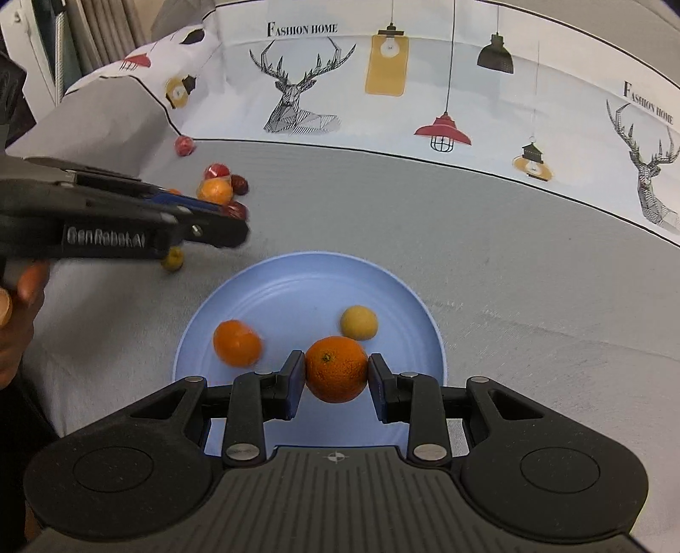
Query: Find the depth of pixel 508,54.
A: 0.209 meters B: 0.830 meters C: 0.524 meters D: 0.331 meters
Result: D
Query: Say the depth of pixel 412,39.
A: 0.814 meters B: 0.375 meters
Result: B
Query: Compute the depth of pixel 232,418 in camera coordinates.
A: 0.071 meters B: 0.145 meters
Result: A
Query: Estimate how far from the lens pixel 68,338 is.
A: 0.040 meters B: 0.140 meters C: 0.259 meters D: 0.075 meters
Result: C
